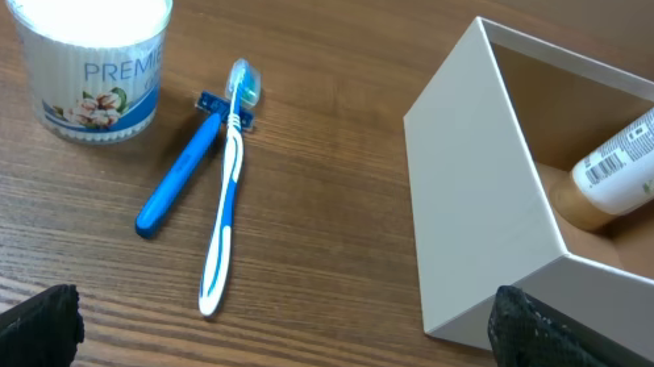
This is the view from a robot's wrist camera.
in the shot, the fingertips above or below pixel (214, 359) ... above
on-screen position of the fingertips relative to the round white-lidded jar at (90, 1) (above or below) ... below
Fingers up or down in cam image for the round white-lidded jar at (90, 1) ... up
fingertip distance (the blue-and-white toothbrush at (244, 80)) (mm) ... 232
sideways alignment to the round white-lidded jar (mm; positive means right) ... -102
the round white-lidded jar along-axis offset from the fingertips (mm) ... 161
